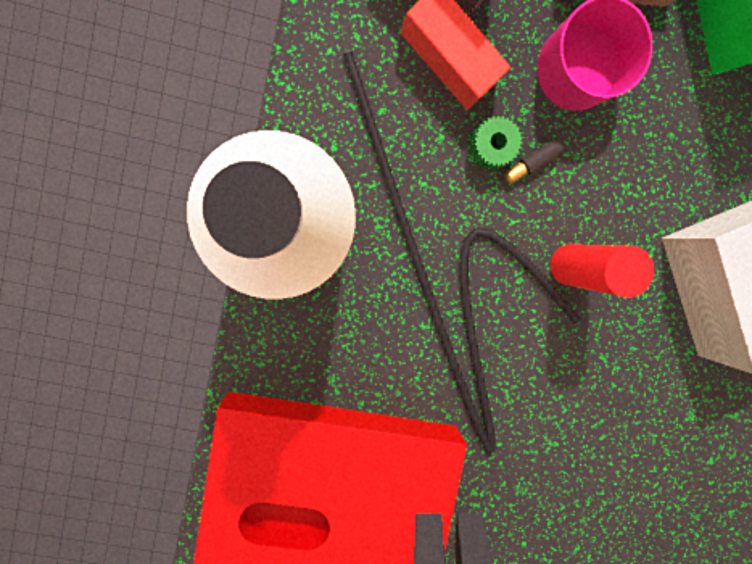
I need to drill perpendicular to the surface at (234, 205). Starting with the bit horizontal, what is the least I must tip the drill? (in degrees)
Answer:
about 90°
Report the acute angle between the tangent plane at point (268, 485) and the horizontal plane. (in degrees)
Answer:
about 0°
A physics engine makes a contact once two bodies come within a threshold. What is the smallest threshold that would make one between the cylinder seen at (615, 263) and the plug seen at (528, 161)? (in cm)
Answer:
about 5 centimeters
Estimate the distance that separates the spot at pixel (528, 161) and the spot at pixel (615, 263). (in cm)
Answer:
about 10 centimeters
